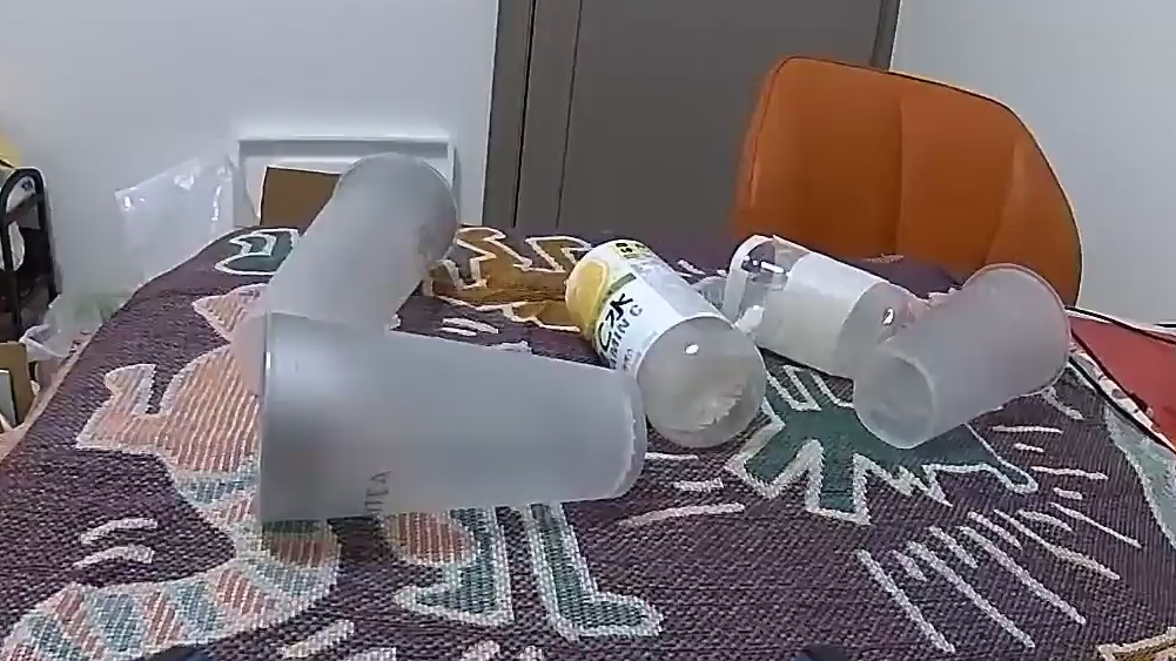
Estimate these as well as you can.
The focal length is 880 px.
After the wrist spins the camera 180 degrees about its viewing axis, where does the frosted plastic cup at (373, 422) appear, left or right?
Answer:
Right
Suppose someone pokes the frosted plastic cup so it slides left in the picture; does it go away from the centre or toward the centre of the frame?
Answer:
Away from the centre
